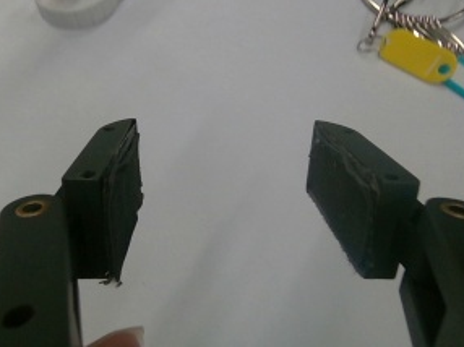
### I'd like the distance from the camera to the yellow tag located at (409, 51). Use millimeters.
227 millimeters.

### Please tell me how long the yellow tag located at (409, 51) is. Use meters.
0.047 meters.

